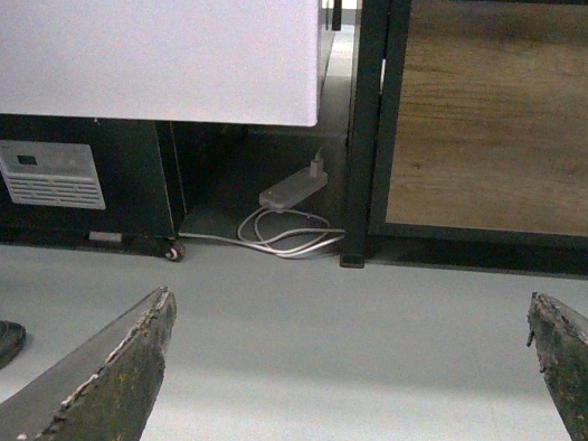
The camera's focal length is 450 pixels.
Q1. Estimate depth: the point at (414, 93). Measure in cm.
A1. 77.6 centimetres

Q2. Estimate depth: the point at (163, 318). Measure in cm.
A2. 9.4 centimetres

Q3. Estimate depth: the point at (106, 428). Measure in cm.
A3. 7.5 centimetres

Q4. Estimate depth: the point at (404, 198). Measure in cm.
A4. 89.3 centimetres

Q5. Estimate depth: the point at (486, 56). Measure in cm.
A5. 72.5 centimetres

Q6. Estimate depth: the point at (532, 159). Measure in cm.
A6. 81.2 centimetres

